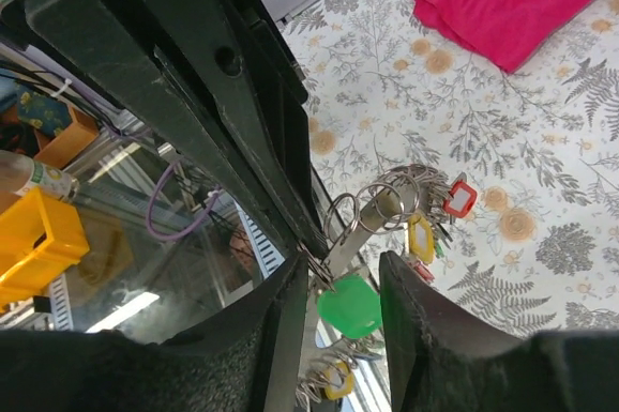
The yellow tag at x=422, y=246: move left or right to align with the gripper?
left

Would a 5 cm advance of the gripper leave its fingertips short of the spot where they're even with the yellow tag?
nope

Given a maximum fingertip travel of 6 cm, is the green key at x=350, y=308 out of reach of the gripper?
nope

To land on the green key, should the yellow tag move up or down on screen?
down

